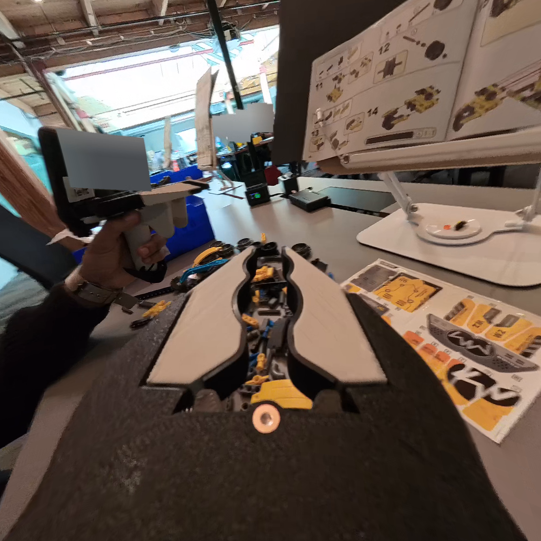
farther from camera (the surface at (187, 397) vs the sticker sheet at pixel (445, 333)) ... sticker sheet at pixel (445, 333)
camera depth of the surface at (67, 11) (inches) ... 158.6
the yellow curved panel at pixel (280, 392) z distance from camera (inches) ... 7.7
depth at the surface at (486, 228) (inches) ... 12.3
